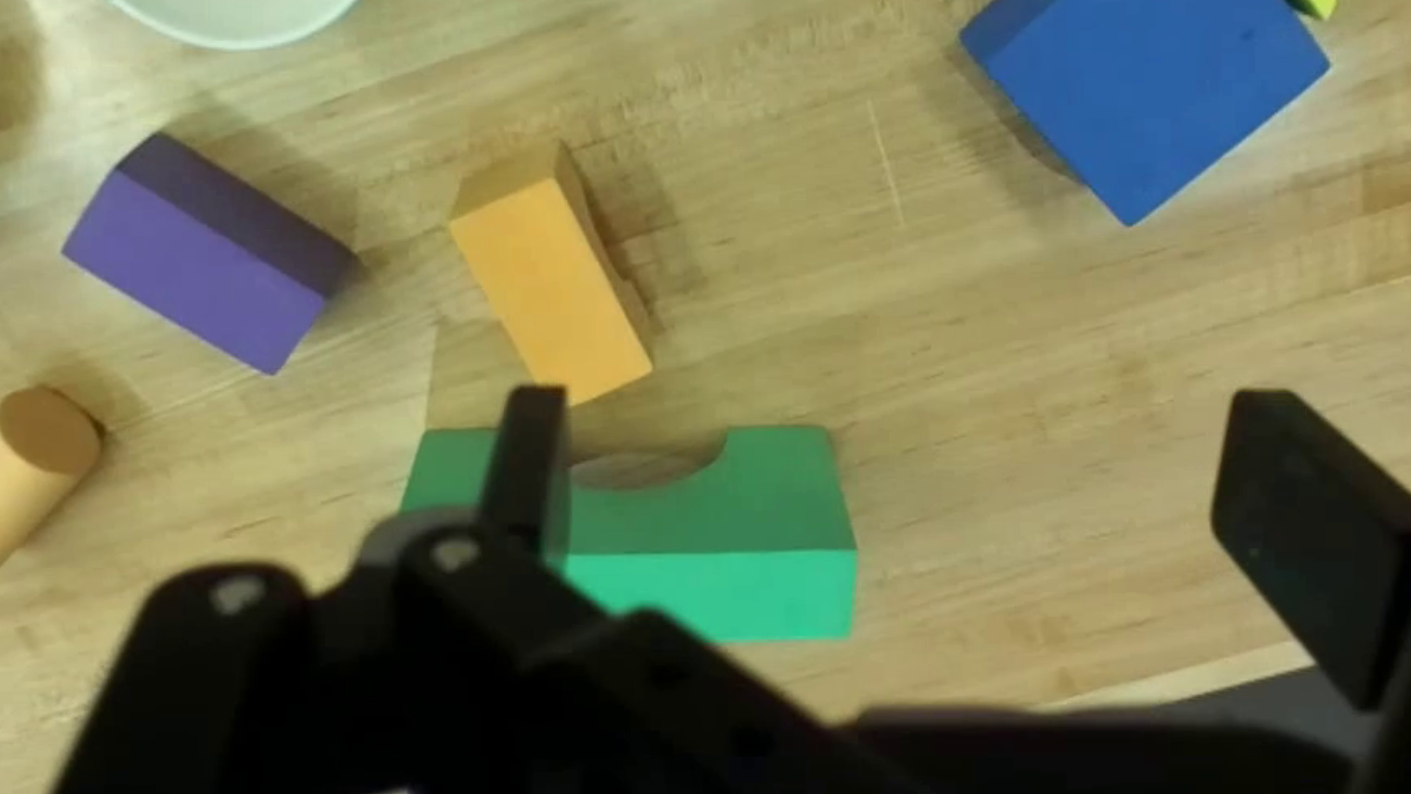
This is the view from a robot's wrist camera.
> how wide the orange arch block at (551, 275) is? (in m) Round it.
approx. 0.04m
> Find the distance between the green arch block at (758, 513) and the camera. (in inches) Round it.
approx. 16in
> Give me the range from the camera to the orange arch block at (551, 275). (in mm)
approx. 376mm
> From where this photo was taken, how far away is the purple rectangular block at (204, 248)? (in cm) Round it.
approx. 37cm
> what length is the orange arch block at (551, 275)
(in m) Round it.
approx. 0.08m
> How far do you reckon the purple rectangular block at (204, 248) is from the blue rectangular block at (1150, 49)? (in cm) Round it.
approx. 29cm
